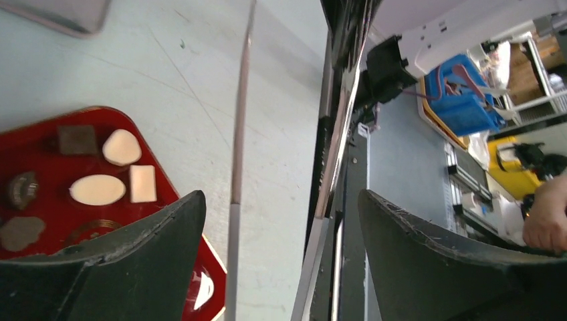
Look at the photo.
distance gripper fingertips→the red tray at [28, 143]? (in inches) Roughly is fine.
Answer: Something like 9 inches.
